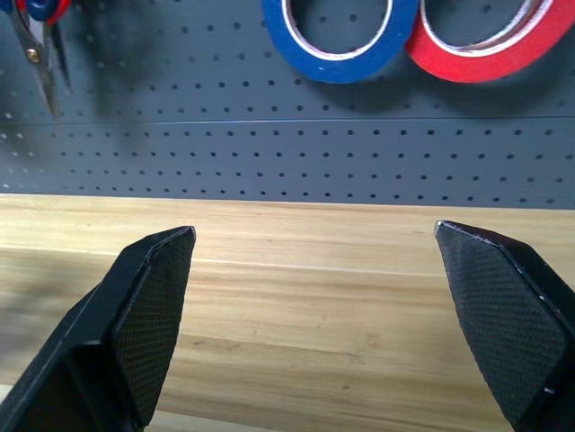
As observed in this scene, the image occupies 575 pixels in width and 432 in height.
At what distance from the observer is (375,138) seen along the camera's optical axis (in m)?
0.360

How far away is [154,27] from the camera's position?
1.076ft

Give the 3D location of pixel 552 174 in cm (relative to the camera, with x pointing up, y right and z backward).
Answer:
(4.2, 26.7, -34.7)

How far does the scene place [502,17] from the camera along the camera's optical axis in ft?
0.869

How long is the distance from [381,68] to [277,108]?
108 mm

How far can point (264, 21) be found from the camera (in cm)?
30.7

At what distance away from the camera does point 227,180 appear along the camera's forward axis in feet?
1.424

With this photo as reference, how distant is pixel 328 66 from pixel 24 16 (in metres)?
0.271

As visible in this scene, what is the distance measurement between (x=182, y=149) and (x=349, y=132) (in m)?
0.194

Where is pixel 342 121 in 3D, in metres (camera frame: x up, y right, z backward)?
(0.095, 0.060, -0.354)

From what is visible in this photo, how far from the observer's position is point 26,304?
32.8 centimetres

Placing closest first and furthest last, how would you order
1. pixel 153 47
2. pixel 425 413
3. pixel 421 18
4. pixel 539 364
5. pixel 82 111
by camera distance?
1. pixel 539 364
2. pixel 425 413
3. pixel 421 18
4. pixel 153 47
5. pixel 82 111

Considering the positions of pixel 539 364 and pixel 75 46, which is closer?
pixel 539 364

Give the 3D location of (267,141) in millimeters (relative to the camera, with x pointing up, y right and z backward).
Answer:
(81, -17, -389)

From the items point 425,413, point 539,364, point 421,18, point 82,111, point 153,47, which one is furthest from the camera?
point 82,111

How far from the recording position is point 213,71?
347 mm

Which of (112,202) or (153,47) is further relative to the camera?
(112,202)

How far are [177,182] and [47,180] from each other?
20.1cm

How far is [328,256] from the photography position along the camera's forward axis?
33.1 centimetres

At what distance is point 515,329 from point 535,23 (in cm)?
27.6

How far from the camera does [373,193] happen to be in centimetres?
40.2

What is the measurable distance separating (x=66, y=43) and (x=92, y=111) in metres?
0.074

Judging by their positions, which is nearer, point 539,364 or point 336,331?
point 539,364
